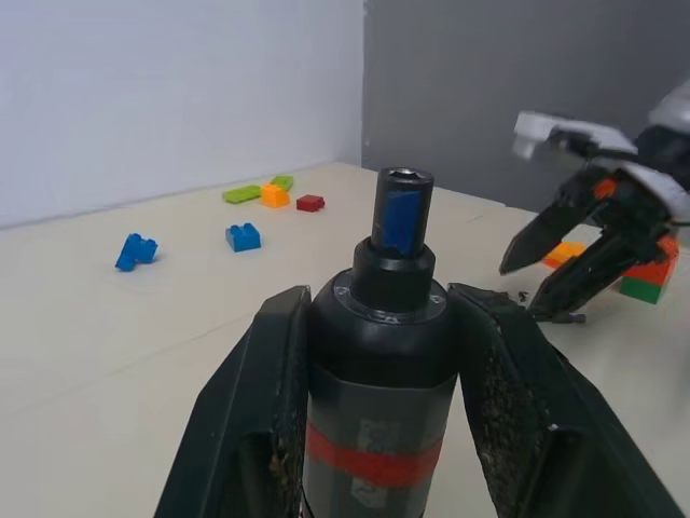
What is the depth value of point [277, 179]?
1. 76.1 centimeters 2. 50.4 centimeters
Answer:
1. 76.1 centimeters
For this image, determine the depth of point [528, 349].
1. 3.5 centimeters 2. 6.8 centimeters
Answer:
2. 6.8 centimeters
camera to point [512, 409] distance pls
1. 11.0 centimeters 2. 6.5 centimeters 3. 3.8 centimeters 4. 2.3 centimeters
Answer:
2. 6.5 centimeters
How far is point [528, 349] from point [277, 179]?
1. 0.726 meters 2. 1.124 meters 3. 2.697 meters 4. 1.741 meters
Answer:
1. 0.726 meters
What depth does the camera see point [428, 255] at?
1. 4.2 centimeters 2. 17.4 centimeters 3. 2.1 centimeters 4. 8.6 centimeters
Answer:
4. 8.6 centimeters
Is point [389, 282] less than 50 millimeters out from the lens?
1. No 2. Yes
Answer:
1. No
